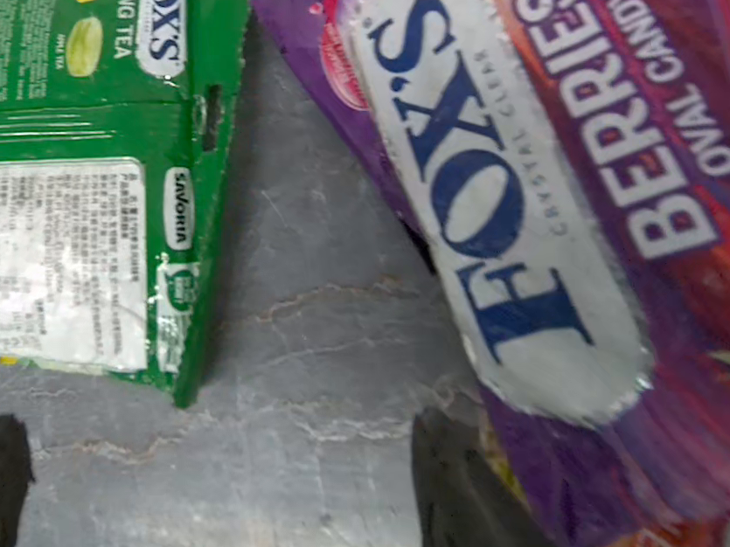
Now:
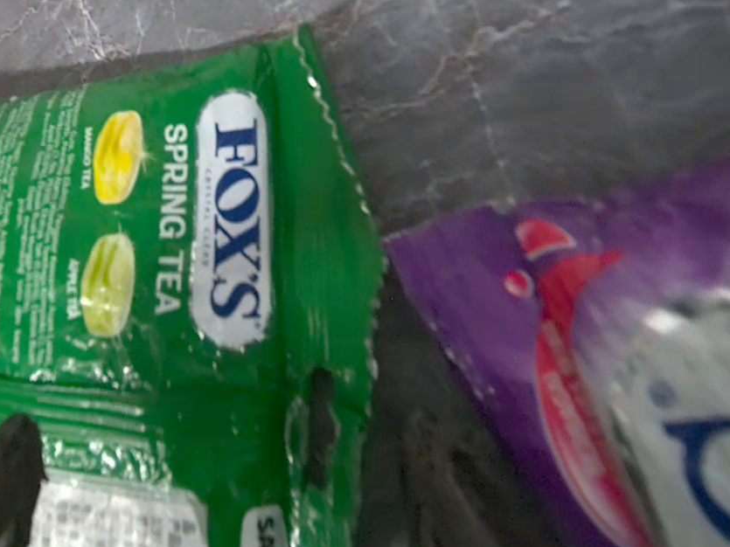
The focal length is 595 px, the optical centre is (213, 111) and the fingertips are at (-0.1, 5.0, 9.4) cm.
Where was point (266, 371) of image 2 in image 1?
[182, 89]
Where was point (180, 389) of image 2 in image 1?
[129, 102]
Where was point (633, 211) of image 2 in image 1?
out of view
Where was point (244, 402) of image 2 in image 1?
[168, 108]
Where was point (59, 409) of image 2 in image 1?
[49, 123]
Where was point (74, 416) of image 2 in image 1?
[60, 125]
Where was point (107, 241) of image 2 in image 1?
[83, 22]
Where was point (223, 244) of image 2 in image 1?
[157, 19]
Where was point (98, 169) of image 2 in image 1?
out of view
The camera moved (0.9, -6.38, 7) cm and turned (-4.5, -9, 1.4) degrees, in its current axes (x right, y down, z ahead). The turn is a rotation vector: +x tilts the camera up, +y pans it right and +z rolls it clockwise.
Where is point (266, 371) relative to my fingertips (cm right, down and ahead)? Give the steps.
Same point in image 1: (182, 89)
Lens distortion: small
Corrected for the turn = (182, 89) rotated by (4.5, 9, -1.4) degrees = (275, 41)
Parallax in y = 41 − 371 = -330 px
Pixels from centre = 41 − 111 = -70 px
Depth = (focal length × move down − pixels from centre × move ahead) / parallax = (595 × (-6.38) − (-70) × 7) / (-330) = (-3796.1 − (-490)) / (-330) = -3306.1 / (-330) = 10.0 cm
Right of the camera ≈ 0.9 cm
Down from the camera ≈ 4.1 cm
Offset = (right, down, depth) − fingertips = (0.9, 4.1, 10.0) − (-0.1, 5.0, 9.4) = (1.0, -0.9, 0.6) cm
Between the fingers? maybe
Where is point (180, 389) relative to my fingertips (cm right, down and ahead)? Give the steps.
Same point in image 1: (129, 102)
Lens distortion: small
Corrected for the turn = (129, 102) rotated by (4.5, 9, -1.4) degrees = (222, 56)
Parallax in y = 56 − 389 = -333 px
Pixels from centre = 56 − 111 = -55 px
Depth = (focal length × move down − pixels from centre × move ahead) / parallax = (595 × (-6.38) − (-55) × 7) / (-333) = (-3796.1 − (-385)) / (-333) = -3411.1 / (-333) = 10.2 cm
Right of the camera ≈ -0.6 cm
Down from the camera ≈ 4.5 cm
Offset = (right, down, depth) − fingertips = (-0.6, 4.5, 10.2) − (-0.1, 5.0, 9.4) = (-0.5, -0.5, 0.8) cm
Between the fingers? maybe
